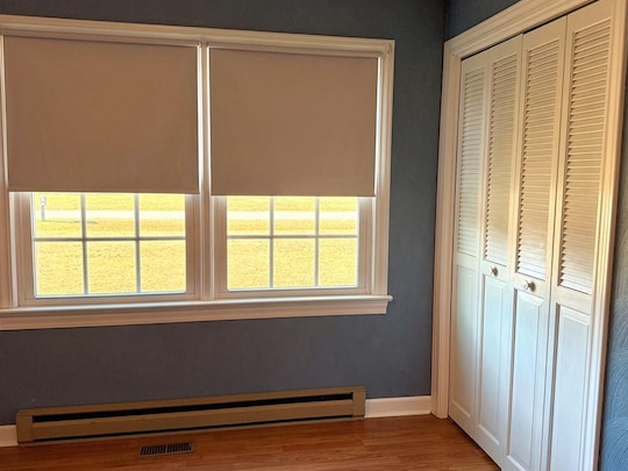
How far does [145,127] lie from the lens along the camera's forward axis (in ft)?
7.68

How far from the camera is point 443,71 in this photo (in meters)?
2.60

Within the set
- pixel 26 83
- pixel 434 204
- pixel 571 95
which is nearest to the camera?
pixel 571 95

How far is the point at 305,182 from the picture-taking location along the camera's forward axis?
2518mm

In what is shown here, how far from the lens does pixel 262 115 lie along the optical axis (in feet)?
8.01

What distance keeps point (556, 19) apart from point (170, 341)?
2340 mm

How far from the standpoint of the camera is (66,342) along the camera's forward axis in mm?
2407

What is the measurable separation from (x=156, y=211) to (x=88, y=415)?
113cm

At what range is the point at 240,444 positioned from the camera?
244cm

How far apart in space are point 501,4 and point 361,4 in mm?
740

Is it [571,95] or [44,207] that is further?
[44,207]

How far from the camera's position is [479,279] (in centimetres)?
238

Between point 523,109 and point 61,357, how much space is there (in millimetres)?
2548

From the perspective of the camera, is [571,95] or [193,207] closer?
[571,95]

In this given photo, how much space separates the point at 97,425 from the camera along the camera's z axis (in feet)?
8.00

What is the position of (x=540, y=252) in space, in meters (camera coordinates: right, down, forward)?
(0.94, 0.07, 1.92)

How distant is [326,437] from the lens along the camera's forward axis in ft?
8.24

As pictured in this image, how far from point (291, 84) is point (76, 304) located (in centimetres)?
161

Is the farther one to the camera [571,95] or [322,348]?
[322,348]

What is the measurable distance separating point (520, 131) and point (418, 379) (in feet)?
5.07

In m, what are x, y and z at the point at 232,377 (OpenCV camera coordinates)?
(-0.45, 0.78, 2.58)

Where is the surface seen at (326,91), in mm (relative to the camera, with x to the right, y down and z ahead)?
(66, -781, 2497)

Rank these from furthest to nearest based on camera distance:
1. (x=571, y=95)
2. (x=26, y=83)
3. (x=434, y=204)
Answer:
(x=434, y=204), (x=26, y=83), (x=571, y=95)
